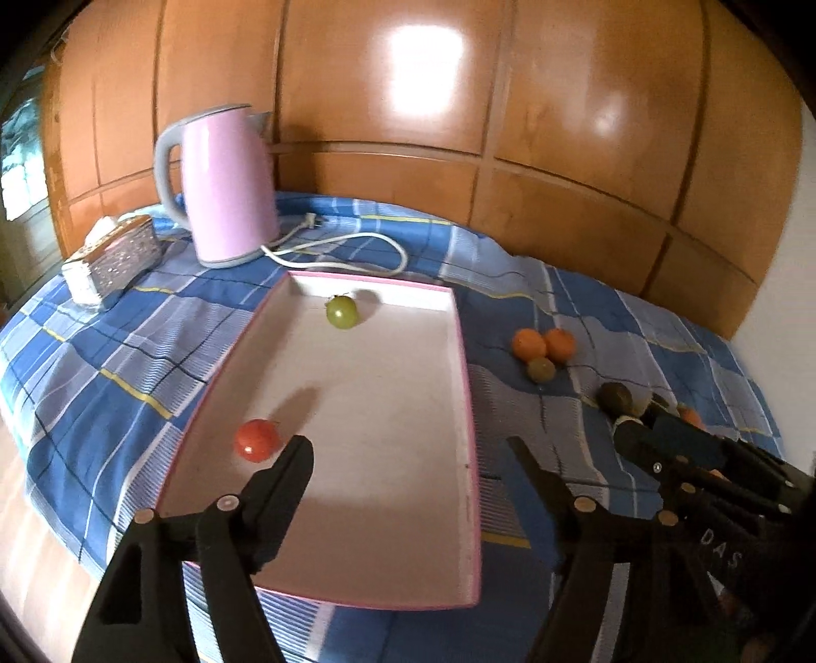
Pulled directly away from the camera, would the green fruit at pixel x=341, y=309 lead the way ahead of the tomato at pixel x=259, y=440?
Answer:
yes
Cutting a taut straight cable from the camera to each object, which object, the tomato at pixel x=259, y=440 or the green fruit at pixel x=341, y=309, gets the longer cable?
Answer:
the green fruit
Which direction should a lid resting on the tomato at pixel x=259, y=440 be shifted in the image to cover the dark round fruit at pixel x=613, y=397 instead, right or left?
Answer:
right
